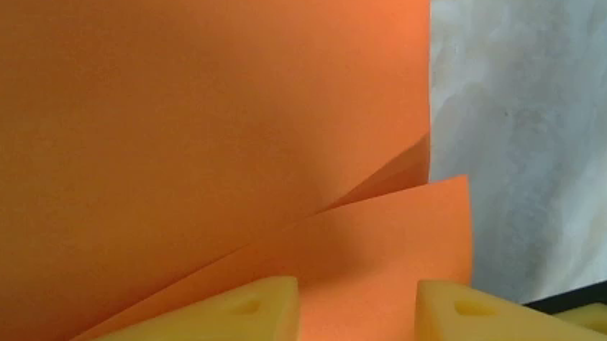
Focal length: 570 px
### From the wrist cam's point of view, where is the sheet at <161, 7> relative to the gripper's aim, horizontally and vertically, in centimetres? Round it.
Left by 3 cm / up by 5 cm

